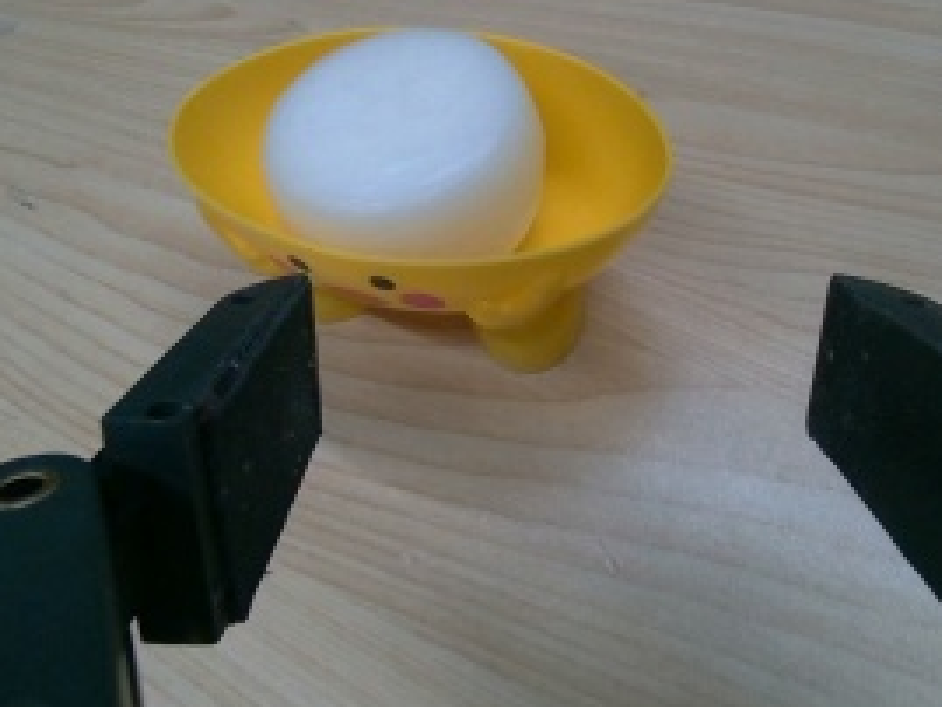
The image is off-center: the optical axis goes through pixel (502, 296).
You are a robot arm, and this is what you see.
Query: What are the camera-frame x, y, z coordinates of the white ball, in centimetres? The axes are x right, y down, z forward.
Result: (-2.1, -3.3, 16.6)
